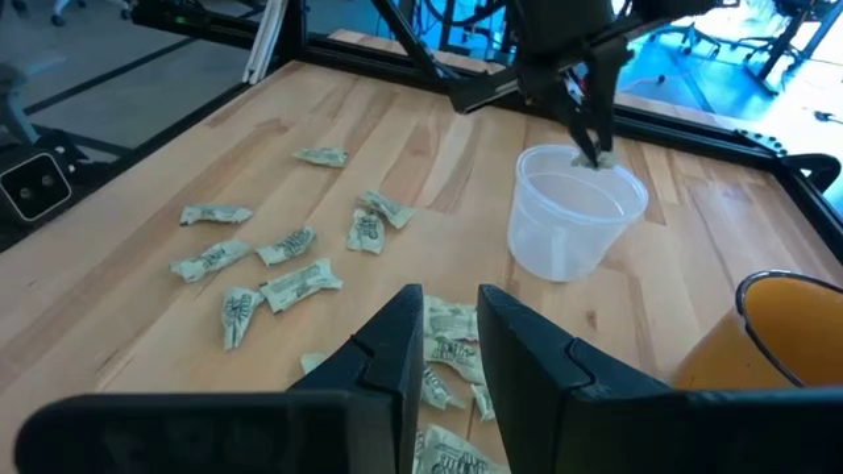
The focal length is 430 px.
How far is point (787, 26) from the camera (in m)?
3.567
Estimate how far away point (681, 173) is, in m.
0.557
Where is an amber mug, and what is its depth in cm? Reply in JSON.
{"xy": [794, 342], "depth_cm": 28.1}
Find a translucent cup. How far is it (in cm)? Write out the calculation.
Pixel: (560, 211)
Edge pixels: (514, 195), (618, 236)
Apparent size = √((618 − 514)² + (236 − 195)²) = 112 px
Actual size ≈ 8.5 cm
Depth = focal length × actual size ÷ apparent size = 430 × 8.5 ÷ 112 = 32.6 cm
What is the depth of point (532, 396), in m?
0.068
